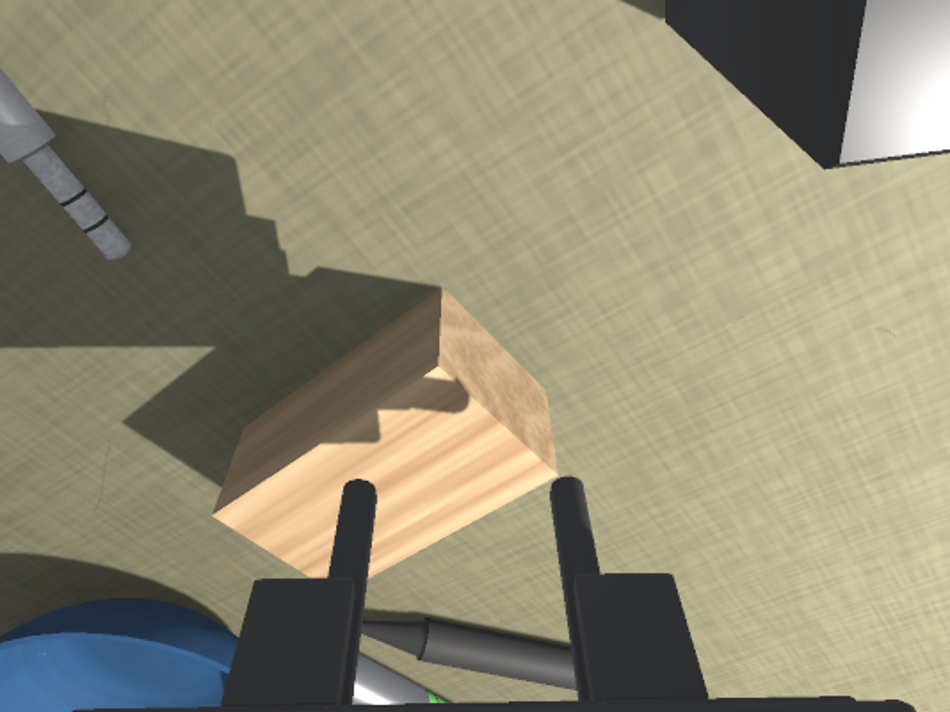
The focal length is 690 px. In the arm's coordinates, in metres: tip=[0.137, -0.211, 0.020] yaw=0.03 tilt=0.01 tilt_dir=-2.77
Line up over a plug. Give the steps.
Plug: pixel (0, 111)
Where the gripper would land: (463, 410)
Gap right in the picture ≈ -0.097 m
Gap up in the picture ≈ 0.065 m
Picture right, in the arm's axes = (cos(yaw), sin(yaw)) = (cos(0.03), sin(0.03)) = (1.000, 0.030)
Picture up, in the arm's axes = (-sin(yaw), cos(yaw)) = (-0.030, 1.000)
Move = gap right · picture right + gap up · picture up = -0.097 · (1.000, 0.030) + 0.065 · (-0.030, 1.000) = (-0.099, 0.062) m
New position = tip + move = (0.137, -0.211) + (-0.099, 0.062) = (0.038, -0.149) m
Length of the move = √((-0.099)² + 0.062²) = 0.117 m
Lined up to begin with (within 0.02 m)? 0.117 ≥ 0.02, so no
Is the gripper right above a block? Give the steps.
Block: pixel (399, 433)
Where the gripper would land: (463, 410)
Gap right in the picture ≈ -0.016 m
Gap up in the picture ≈ -0.007 m
Picture right, in the arm's axes = (cos(yaw), sin(yaw)) = (cos(0.03), sin(0.03)) = (1.000, 0.030)
Picture up, in the arm's axes = (-sin(yaw), cos(yaw)) = (-0.030, 1.000)
Move = gap right · picture right + gap up · picture up = -0.016 · (1.000, 0.030) + (-0.007) · (-0.030, 1.000) = (-0.016, -0.007) m
New position = tip + move = (0.137, -0.211) + (-0.016, -0.007) = (0.121, -0.218) m
Length of the move = √((-0.016)² + (-0.007)²) = 0.017 m
Lined up (within 0.02 m)? 0.017 < 0.02, so yes
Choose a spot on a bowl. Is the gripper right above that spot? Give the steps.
Bowl: pixel (96, 663)
Where the gripper would land: (463, 410)
Gap right in the picture ≈ -0.149 m
Gap up in the picture ≈ -0.162 m
Picture right, in the arm's axes = (cos(yaw), sin(yaw)) = (cos(0.03), sin(0.03)) = (1.000, 0.030)
Picture up, in the arm's axes = (-sin(yaw), cos(yaw)) = (-0.030, 1.000)
Move = gap right · picture right + gap up · picture up = -0.149 · (1.000, 0.030) + (-0.162) · (-0.030, 1.000) = (-0.144, -0.166) m
New position = tip + move = (0.137, -0.211) + (-0.144, -0.166) = (-0.007, -0.377) m
Length of the move = √((-0.144)² + (-0.166)²) = 0.220 m
Lined up (within 0.02 m)? 0.220 ≥ 0.02, so no
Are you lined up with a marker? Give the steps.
Marker: pixel (477, 650)
Where the gripper would land: (463, 410)
Gap right in the picture ≈ 0.004 m
Gap up in the picture ≈ -0.141 m
Picture right, in the arm's axes = (cos(yaw), sin(yaw)) = (cos(0.03), sin(0.03)) = (1.000, 0.030)
Picture up, in the arm's axes = (-sin(yaw), cos(yaw)) = (-0.030, 1.000)
Move = gap right · picture right + gap up · picture up = 0.004 · (1.000, 0.030) + (-0.141) · (-0.030, 1.000) = (0.008, -0.141) m
New position = tip + move = (0.137, -0.211) + (0.008, -0.141) = (0.145, -0.352) m
Length of the move = √(0.008² + (-0.141)²) = 0.141 m
Lined up (within 0.02 m)? 0.141 ≥ 0.02, so no
